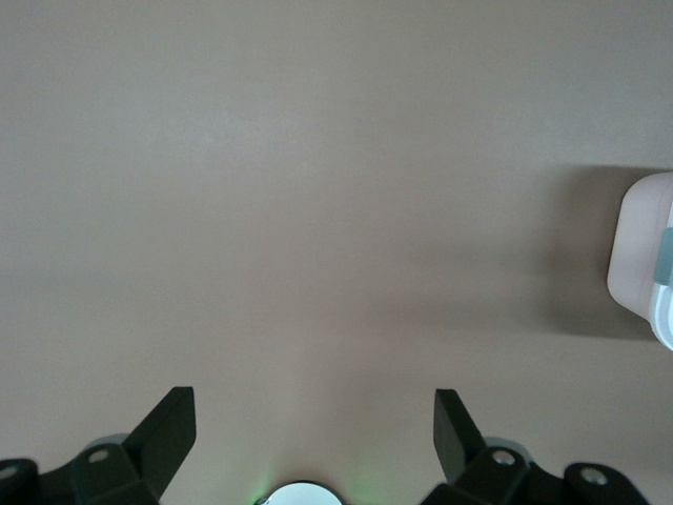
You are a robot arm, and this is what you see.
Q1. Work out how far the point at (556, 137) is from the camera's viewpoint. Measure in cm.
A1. approximately 57.6 cm

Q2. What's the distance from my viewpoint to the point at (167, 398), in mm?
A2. approximately 140 mm

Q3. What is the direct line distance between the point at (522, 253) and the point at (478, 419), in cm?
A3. approximately 28.1 cm

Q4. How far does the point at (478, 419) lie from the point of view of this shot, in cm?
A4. approximately 66.5 cm

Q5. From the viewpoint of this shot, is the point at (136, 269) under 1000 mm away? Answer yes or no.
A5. yes

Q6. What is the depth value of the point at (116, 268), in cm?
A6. approximately 63.2 cm

